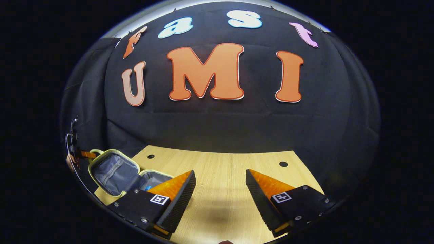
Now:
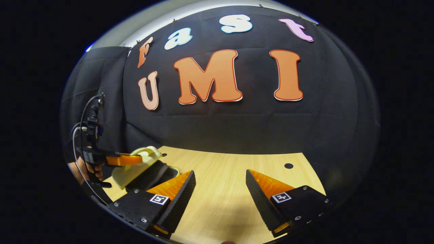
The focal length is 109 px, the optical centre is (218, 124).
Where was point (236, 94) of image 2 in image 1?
[237, 91]
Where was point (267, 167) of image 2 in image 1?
[263, 166]
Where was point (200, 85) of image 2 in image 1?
[197, 79]
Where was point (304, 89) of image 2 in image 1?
[303, 92]
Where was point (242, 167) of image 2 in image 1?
[239, 166]
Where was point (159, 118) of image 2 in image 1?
[144, 115]
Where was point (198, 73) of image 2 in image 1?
[196, 66]
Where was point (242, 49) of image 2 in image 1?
[248, 45]
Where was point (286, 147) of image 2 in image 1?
[279, 146]
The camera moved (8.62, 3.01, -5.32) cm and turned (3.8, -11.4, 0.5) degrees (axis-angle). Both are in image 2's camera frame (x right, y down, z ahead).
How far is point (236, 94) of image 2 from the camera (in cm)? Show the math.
Match in image 1: (237, 91)
Lens distortion: too large to triangulate
Depth ≈ 49.1 cm
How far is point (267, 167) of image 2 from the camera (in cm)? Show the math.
Match in image 1: (263, 166)
Lens distortion: too large to triangulate
Depth ≈ 48.7 cm
